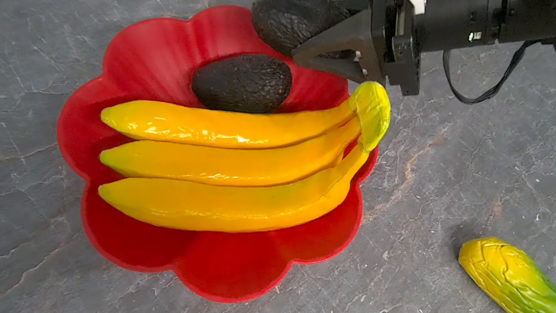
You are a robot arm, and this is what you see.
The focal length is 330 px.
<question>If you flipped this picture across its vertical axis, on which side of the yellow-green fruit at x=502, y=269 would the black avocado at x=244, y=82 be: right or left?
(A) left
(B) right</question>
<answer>(B) right</answer>
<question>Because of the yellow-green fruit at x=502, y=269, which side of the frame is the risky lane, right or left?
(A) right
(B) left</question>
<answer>(A) right</answer>
